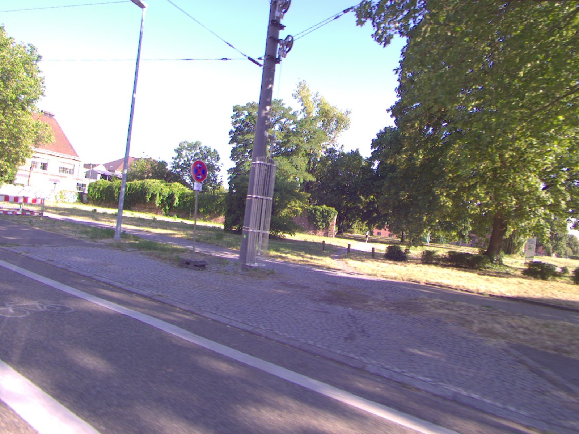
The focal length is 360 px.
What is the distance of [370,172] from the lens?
2082 inches

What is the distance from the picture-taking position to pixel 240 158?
48.1 meters

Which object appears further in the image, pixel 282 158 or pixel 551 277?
pixel 282 158

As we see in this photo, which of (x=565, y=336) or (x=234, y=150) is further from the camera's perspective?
(x=234, y=150)

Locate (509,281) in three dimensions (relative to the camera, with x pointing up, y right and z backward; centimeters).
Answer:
(-222, 787, -1259)

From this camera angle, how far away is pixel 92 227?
16.7 metres

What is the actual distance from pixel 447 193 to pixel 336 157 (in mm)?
40499

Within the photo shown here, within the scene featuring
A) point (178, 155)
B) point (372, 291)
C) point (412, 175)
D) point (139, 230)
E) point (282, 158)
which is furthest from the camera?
point (178, 155)

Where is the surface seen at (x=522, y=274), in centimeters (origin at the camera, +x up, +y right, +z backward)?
(-243, 1028, -1553)

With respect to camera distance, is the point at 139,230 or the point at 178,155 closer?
the point at 139,230

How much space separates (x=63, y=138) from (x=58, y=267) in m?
75.4

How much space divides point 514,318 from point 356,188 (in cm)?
4354

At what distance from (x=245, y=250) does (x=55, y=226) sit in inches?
409

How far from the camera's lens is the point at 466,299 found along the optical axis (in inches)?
370

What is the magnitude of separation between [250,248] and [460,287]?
6.51 metres

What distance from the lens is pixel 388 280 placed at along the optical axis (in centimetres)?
1129

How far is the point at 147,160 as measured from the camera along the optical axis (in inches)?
2457

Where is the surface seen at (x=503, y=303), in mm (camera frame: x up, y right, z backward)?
(-2202, 5634, -9226)

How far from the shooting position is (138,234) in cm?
1680

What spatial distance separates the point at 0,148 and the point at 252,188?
40063 mm

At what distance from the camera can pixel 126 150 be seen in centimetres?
1356

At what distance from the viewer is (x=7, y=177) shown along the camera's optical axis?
125 ft

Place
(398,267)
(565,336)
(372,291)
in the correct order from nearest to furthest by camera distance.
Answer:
(565,336) < (372,291) < (398,267)
